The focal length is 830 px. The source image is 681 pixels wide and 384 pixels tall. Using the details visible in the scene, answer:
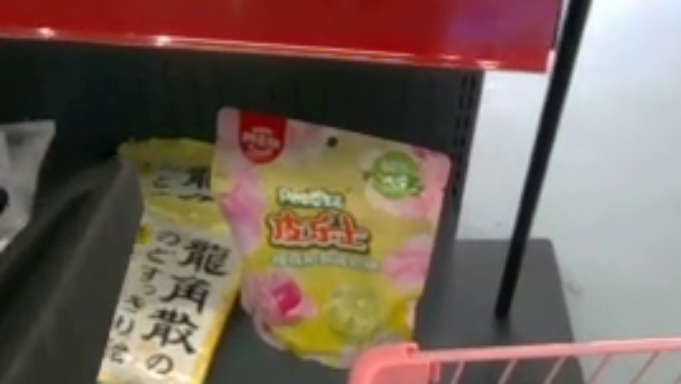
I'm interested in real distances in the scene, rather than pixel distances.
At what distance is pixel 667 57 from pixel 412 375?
1.660 meters

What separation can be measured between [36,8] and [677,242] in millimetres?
1413

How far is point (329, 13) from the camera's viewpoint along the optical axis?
13.53 inches

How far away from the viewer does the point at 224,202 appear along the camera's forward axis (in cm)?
62.4

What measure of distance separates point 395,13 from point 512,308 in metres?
1.051

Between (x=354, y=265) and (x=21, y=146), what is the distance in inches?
14.31

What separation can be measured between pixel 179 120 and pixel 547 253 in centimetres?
78.1

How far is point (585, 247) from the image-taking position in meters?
1.521

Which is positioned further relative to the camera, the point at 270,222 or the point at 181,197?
the point at 181,197

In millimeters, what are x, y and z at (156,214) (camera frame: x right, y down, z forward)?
(-162, 21, 750)

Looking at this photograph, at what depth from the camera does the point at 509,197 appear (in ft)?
5.262

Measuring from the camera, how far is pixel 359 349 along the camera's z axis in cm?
65.7

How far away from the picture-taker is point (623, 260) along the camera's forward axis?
1.506 metres

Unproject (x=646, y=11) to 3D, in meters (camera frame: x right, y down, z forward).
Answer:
(0.737, -0.434, 1.992)

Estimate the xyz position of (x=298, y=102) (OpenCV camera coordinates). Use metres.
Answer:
(-0.039, -0.082, 0.787)

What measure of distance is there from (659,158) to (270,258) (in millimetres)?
1263

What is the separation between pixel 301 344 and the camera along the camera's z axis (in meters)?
0.668

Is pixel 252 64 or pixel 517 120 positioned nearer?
pixel 252 64

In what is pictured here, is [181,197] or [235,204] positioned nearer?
[235,204]

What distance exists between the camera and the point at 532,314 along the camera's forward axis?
52.17 inches

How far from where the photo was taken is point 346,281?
623 mm

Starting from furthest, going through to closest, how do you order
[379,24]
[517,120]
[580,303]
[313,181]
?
[517,120] → [580,303] → [313,181] → [379,24]

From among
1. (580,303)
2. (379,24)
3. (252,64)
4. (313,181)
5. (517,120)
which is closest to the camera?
(379,24)
